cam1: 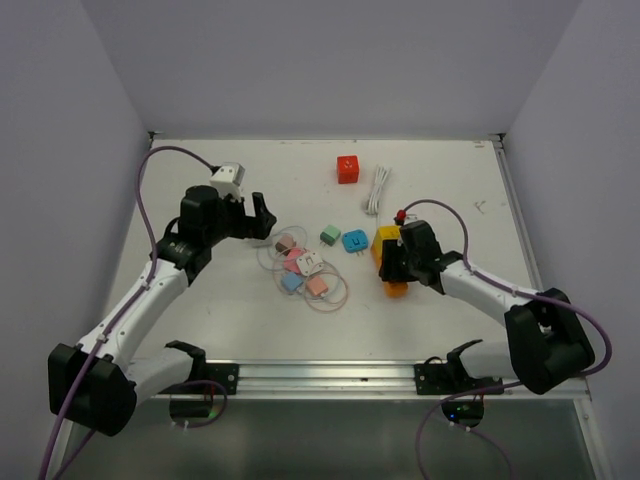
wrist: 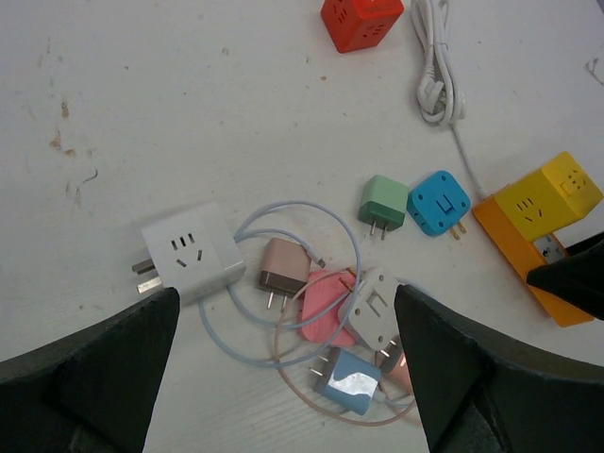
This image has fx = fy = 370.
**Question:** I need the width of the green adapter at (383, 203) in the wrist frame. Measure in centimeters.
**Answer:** 4.5

